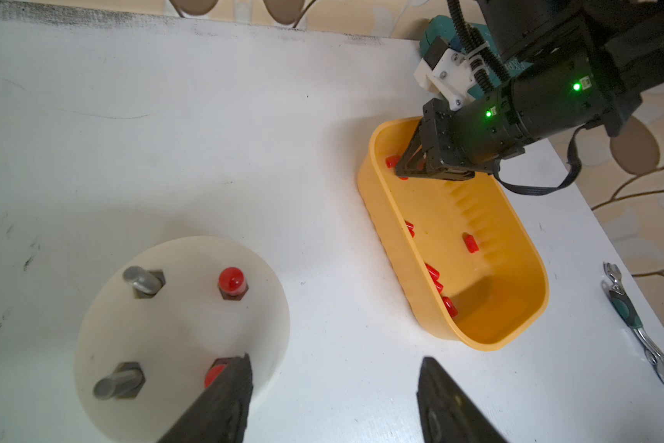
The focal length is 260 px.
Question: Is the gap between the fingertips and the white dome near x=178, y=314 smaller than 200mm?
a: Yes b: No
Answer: a: Yes

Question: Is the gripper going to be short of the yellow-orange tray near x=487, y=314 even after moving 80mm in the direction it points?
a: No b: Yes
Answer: b: Yes

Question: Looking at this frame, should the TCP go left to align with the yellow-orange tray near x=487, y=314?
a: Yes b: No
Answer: b: No

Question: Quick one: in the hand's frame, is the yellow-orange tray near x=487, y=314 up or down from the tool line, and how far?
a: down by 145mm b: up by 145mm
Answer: a: down by 145mm

